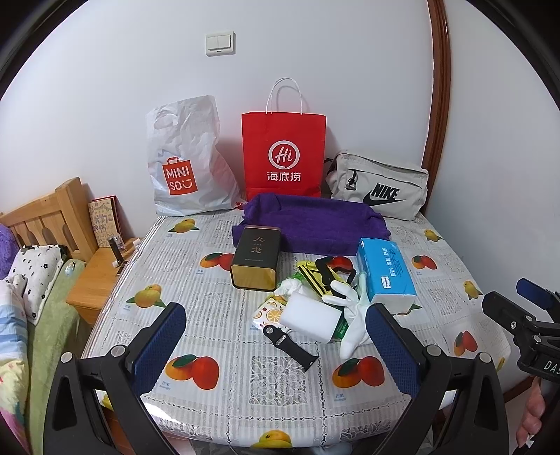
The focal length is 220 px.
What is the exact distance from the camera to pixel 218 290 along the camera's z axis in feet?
1.278

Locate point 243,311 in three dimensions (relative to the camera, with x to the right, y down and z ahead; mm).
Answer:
(-57, 118, 355)

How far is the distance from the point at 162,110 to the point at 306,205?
1.548 feet

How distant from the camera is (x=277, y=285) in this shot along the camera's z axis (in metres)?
0.375

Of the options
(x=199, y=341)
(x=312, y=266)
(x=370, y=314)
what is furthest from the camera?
(x=312, y=266)

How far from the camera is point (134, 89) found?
47.0 centimetres

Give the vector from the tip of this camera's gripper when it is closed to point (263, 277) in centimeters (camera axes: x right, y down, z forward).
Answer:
(-2.2, 2.5, 23.9)

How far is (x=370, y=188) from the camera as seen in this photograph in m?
0.590

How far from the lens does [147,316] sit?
0.323 meters

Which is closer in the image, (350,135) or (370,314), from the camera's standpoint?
(370,314)

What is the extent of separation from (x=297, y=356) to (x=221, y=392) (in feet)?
0.404

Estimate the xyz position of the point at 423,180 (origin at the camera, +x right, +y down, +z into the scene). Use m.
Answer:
(0.493, -0.212, 0.577)

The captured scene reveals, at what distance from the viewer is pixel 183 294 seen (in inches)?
14.78

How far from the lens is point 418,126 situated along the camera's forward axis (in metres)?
0.615

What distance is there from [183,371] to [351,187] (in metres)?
0.622

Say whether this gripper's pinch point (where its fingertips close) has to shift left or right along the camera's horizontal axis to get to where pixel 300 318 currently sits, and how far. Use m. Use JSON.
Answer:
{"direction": "right", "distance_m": 0.035}

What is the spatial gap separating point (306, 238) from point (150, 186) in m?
0.622

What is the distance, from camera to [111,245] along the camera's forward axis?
24.22 inches

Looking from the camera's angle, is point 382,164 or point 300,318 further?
point 382,164

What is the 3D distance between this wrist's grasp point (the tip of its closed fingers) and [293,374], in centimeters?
20.5

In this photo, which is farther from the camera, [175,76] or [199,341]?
[175,76]

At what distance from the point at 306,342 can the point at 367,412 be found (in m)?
0.150

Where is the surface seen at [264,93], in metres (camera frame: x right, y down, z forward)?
(-0.036, -0.465, 0.553)

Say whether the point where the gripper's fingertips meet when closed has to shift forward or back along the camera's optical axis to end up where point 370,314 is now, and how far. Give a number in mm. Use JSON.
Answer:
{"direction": "back", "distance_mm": 26}

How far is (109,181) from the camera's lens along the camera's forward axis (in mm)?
647

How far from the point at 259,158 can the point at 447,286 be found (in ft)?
1.960

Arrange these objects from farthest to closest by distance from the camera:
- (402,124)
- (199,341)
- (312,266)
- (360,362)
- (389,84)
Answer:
(402,124) > (389,84) > (312,266) > (199,341) > (360,362)
